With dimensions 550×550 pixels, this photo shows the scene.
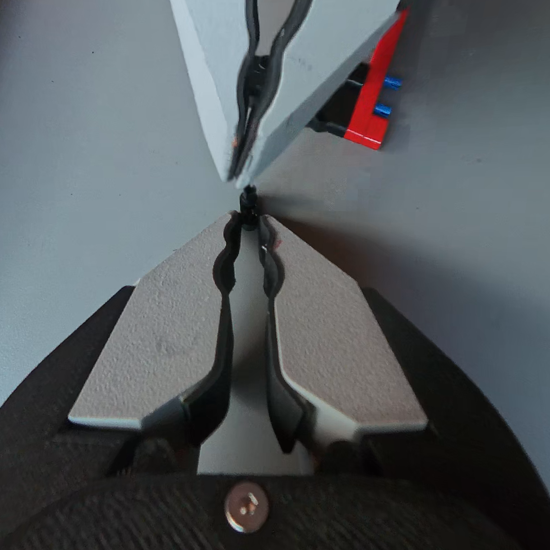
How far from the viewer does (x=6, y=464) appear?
2.26 inches

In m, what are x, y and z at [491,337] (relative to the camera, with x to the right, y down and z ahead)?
(0.087, 0.024, 0.156)

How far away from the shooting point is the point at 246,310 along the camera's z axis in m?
0.147

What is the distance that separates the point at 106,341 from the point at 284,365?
0.039m

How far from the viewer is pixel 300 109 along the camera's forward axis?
0.099 m

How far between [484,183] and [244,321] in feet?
0.407

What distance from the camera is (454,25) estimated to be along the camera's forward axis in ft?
0.598

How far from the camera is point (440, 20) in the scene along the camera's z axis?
182mm

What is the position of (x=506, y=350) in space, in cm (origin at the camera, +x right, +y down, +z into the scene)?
(9.3, 3.0, 15.6)

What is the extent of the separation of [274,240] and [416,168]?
90 mm

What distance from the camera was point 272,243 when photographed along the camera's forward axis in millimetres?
115

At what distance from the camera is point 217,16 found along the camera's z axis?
0.083 metres

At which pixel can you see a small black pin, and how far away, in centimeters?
(248,202), 14.4 centimeters

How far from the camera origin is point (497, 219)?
0.544 ft
